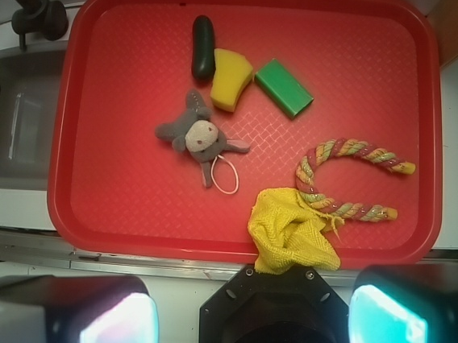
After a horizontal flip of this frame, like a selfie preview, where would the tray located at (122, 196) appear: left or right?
right
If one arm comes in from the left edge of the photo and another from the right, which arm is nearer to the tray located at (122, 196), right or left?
left
